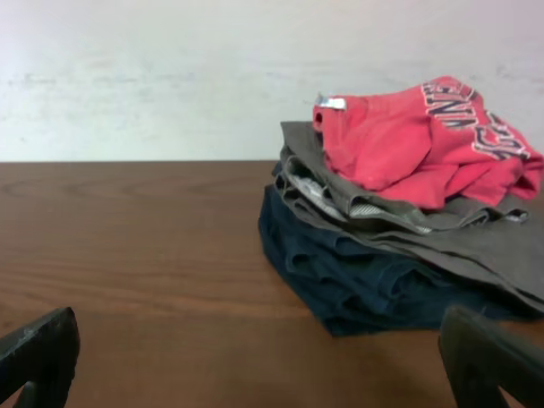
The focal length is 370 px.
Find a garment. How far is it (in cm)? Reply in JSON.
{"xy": [416, 143], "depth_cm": 31.2}
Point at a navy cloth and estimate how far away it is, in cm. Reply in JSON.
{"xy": [371, 290], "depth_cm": 29.9}
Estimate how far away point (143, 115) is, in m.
0.608
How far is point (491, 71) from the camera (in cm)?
52.7
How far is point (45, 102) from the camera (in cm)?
61.4
